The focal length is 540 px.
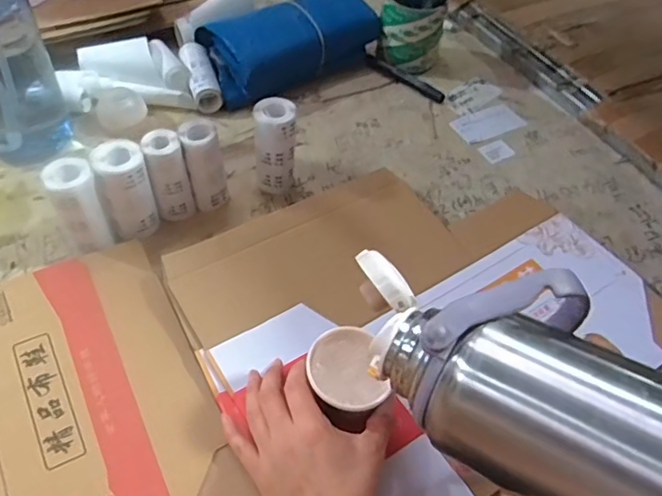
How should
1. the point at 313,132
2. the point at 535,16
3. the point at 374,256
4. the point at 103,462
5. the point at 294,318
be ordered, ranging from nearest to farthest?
1. the point at 374,256
2. the point at 103,462
3. the point at 294,318
4. the point at 313,132
5. the point at 535,16

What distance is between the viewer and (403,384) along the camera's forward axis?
0.335m

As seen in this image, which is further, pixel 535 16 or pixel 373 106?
pixel 535 16

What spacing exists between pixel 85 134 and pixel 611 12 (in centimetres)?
86.9

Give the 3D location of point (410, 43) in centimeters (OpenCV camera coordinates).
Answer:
(10.6, -28.5, 79.4)

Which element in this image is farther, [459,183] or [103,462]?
[459,183]

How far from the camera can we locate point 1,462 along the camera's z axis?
0.397 meters

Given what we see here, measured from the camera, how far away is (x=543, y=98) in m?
0.835

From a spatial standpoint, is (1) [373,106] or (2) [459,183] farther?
(1) [373,106]

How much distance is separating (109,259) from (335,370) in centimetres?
26.5

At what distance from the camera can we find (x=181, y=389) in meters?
0.457

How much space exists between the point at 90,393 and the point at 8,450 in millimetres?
77

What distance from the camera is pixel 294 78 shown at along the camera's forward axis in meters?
0.767

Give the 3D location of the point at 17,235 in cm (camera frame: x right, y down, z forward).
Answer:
(-35.4, -1.4, 56.9)

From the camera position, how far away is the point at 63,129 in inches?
26.66

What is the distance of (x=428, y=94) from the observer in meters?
0.786

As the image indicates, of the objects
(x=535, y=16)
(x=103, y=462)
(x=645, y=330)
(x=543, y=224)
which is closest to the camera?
(x=103, y=462)

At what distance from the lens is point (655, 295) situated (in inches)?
23.82

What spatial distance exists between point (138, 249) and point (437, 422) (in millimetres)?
362

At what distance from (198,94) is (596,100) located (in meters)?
0.547

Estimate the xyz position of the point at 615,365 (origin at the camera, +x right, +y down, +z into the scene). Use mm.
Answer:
(154, 66, 309)

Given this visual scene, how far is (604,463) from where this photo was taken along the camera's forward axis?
11.38 inches

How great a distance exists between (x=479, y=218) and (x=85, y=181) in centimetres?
41.4
